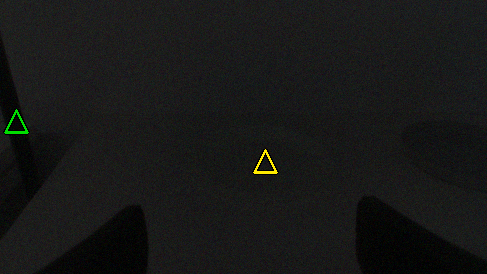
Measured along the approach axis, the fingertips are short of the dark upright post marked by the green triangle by eleven inches.
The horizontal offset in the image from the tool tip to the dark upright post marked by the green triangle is ten inches left.
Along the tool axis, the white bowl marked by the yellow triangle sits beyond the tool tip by thirteen inches.
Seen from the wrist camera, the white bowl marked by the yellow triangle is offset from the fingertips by one inch right.
